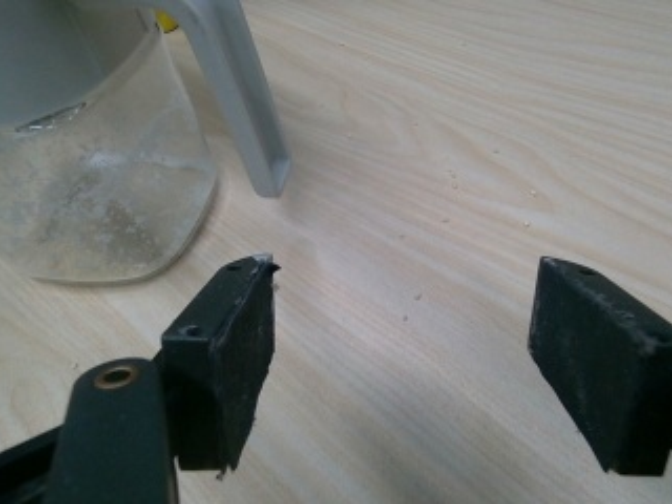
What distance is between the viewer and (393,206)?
0.177 metres

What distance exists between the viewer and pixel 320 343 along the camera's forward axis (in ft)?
0.468

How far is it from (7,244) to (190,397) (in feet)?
0.403

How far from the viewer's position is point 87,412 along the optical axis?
0.058 meters

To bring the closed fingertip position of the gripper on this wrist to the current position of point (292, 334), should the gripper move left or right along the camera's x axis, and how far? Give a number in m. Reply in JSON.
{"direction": "left", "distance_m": 0.028}

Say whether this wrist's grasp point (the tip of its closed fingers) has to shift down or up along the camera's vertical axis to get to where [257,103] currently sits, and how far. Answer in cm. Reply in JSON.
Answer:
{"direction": "up", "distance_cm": 5.2}

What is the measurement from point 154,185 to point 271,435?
8.6 centimetres

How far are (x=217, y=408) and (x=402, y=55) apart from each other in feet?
0.766

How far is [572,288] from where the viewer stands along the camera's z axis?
80mm

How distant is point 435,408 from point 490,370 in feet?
0.066

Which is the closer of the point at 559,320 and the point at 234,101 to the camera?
the point at 559,320

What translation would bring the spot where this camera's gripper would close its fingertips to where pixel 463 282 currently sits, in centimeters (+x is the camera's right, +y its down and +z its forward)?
(2.8, 0.4, 3.9)

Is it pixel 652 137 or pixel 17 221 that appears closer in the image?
pixel 17 221

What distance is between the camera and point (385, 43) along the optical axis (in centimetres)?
26.2

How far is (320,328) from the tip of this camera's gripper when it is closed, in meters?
0.043

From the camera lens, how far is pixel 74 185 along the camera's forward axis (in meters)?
0.134

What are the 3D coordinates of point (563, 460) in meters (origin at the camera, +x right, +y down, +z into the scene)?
(0.058, 0.053, 0.113)

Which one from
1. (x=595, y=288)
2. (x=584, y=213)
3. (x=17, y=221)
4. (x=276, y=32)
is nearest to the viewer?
(x=595, y=288)

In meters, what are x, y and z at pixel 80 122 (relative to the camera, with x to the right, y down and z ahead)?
(-0.067, -0.034, 0.124)

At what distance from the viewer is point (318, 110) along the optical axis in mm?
225

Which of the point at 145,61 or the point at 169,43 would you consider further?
the point at 169,43

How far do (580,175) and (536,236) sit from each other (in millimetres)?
40

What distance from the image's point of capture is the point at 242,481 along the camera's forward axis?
0.120 meters

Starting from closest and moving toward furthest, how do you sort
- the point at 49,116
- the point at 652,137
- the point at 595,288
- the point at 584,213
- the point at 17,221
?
the point at 595,288 → the point at 49,116 → the point at 17,221 → the point at 584,213 → the point at 652,137

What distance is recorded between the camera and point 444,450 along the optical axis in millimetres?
118

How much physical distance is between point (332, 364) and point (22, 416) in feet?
0.304

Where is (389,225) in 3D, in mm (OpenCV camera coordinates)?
(20, -10, 171)
